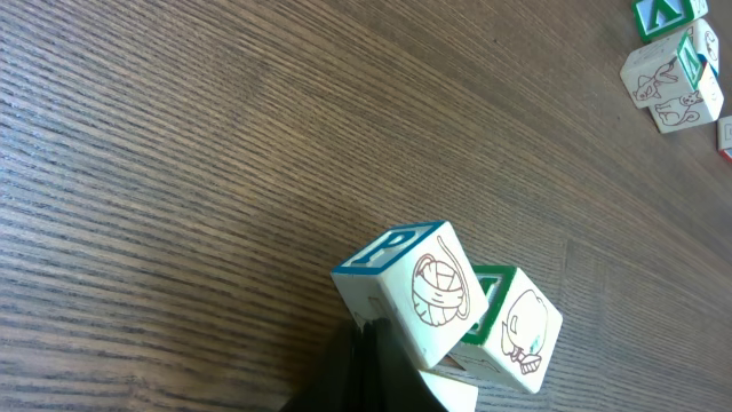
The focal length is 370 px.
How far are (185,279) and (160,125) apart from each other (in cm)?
4.1

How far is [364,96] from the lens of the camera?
0.132 m

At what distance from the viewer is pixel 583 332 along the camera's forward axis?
0.604 feet

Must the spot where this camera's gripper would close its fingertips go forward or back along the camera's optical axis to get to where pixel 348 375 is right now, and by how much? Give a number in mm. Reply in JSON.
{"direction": "back", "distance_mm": 29}

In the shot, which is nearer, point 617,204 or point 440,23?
point 440,23

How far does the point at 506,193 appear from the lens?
166 millimetres

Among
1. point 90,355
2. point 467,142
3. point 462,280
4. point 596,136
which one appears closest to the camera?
point 90,355

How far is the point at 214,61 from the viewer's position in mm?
107

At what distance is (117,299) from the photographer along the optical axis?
88 millimetres

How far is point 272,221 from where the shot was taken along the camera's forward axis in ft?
0.361

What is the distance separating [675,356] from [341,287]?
244 millimetres

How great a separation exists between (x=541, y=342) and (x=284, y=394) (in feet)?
0.271

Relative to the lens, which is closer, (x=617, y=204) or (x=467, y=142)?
(x=467, y=142)

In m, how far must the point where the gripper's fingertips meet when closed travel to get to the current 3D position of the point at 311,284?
0.026

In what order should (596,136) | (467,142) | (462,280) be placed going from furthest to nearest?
(596,136)
(467,142)
(462,280)

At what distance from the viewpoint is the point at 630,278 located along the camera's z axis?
21.4 centimetres

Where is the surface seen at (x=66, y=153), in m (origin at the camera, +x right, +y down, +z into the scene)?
(-0.071, -0.013, 0.087)

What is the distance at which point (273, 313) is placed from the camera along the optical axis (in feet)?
0.351

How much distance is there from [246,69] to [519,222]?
12.9 centimetres

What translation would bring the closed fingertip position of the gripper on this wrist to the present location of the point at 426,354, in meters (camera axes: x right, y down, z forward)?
(0.016, 0.005, 0.002)

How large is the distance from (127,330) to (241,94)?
7.0cm

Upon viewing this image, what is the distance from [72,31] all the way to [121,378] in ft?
0.279

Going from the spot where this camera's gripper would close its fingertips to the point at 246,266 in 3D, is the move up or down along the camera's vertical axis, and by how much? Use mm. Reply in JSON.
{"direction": "up", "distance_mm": 17}

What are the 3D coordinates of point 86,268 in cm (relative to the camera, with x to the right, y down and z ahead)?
(-6.6, 1.4, 8.6)

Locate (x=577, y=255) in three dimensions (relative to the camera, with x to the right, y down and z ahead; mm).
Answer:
(107, 25, 188)

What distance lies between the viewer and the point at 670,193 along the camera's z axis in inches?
10.05

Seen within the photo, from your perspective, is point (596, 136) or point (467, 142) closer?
point (467, 142)
